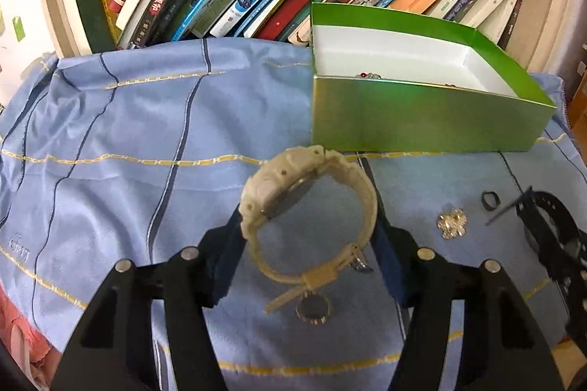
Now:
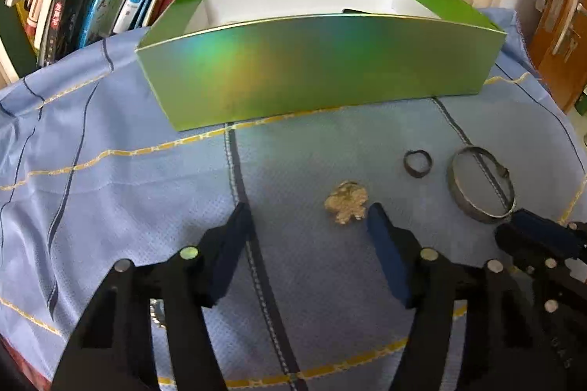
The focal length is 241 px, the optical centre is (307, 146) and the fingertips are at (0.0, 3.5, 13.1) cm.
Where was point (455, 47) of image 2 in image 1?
[521, 117]
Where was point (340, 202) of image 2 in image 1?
[451, 222]
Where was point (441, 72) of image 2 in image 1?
[509, 134]
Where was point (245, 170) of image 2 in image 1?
[382, 193]
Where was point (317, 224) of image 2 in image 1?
[433, 236]
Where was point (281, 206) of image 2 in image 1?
[408, 222]
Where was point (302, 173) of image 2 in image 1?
[420, 199]
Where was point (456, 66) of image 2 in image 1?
[519, 130]
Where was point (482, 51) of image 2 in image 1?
[537, 120]
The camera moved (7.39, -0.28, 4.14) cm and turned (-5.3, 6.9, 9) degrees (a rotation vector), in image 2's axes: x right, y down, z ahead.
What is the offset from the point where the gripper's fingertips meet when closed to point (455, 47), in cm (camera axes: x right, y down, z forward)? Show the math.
Same point in image 1: (521, 117)
Lens distortion: too large to triangulate
Depth ≈ 14.0 cm
Right of the camera ≈ 10.7 cm
Down from the camera ≈ -7.2 cm
Offset = (right, down, depth) - fingertips = (10.7, -7.2, 14.0) - (0.0, 3.5, 13.1) = (10.7, -10.7, 0.9) cm
Would closing now pinch that exact spot? no
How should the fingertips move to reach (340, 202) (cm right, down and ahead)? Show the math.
Same point in image 1: (451, 222)
Lens distortion: too large to triangulate
Depth ≈ 11.8 cm
Right of the camera ≈ 1.6 cm
Down from the camera ≈ 2.9 cm
Offset = (right, down, depth) - fingertips = (1.6, 2.9, 11.8) - (0.0, 3.5, 13.1) = (1.6, -0.6, -1.3) cm
Would closing now pinch that exact spot? yes
